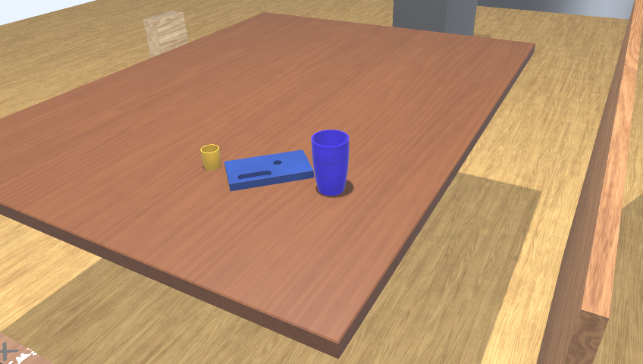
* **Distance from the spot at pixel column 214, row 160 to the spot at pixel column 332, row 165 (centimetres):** 23.8 cm
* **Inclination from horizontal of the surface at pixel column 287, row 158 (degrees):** 0 deg
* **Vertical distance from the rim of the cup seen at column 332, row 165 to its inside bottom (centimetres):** 9.2 cm
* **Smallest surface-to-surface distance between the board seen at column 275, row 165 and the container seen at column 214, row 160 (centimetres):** 1.0 cm
